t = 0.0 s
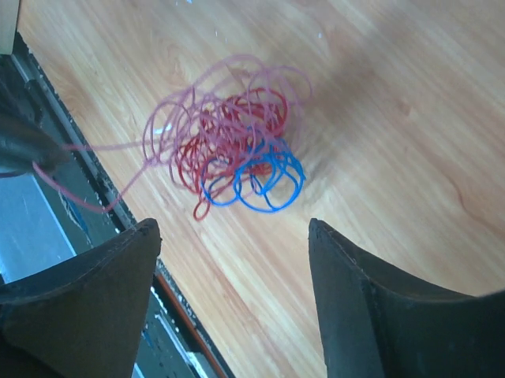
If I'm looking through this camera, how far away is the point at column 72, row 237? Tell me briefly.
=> 0.45 meters, roughly.
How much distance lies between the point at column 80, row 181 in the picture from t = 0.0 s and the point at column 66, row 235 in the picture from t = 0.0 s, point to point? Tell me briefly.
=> About 0.10 meters apart.
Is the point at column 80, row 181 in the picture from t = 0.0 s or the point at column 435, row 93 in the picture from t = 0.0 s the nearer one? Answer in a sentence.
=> The point at column 435, row 93 in the picture from t = 0.0 s is closest.
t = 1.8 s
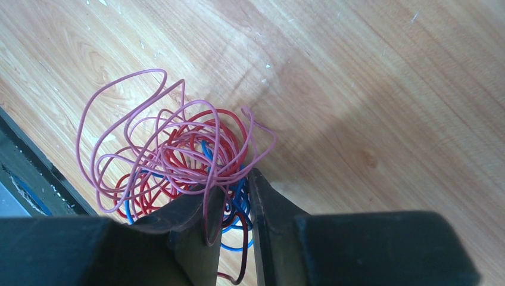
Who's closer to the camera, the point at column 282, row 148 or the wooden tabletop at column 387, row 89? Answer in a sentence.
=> The wooden tabletop at column 387, row 89 is closest.
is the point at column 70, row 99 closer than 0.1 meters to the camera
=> No.
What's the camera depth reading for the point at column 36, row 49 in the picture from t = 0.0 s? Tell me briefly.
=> Roughly 0.42 meters.
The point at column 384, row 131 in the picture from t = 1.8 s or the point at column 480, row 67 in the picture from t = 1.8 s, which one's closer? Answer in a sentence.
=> The point at column 480, row 67 in the picture from t = 1.8 s is closest.
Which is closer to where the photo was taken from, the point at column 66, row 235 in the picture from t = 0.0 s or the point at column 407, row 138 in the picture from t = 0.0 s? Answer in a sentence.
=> The point at column 407, row 138 in the picture from t = 0.0 s is nearer.
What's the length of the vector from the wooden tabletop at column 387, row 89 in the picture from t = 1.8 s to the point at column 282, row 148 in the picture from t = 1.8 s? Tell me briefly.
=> ~0.06 meters
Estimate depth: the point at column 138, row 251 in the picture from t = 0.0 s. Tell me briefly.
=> Estimated at 0.12 meters.
